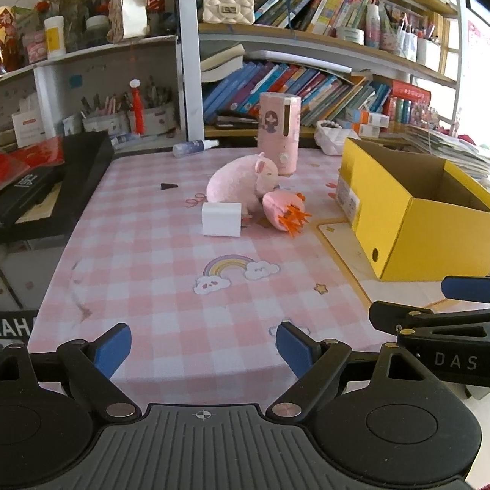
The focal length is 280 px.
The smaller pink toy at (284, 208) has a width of 62mm.
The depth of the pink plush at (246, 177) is 365mm.
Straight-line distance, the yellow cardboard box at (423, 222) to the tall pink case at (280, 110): 334mm.
